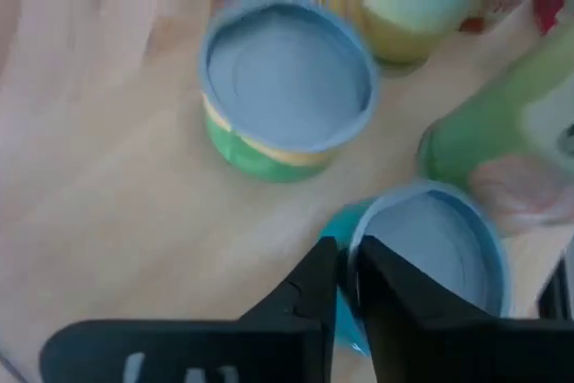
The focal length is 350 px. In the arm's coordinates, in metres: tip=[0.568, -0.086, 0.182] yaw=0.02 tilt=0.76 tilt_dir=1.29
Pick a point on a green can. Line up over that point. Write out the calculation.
Green can: at (541, 145)
Where the gripper would land: (320, 266)
Gap right in the image ≈ 0.054 m
Gap up in the image ≈ 0.031 m
Image right, in the arm's axes = (cos(yaw), sin(yaw)) = (cos(0.02), sin(0.02)) = (1.000, 0.020)
Image up, in the arm's axes = (-sin(yaw), cos(yaw)) = (-0.020, 1.000)
Move = gap right × image right + gap up × image up = 0.054 × (1.000, 0.020) + 0.031 × (-0.020, 1.000) = (0.053, 0.032) m
Goal = tip + move = (0.568, -0.086) + (0.053, 0.032) = (0.621, -0.054) m
Distance to move = √(0.053² + 0.032²) = 0.062 m
Lined up to begin with (within 0.02 m)? 0.062 ≥ 0.02, so no
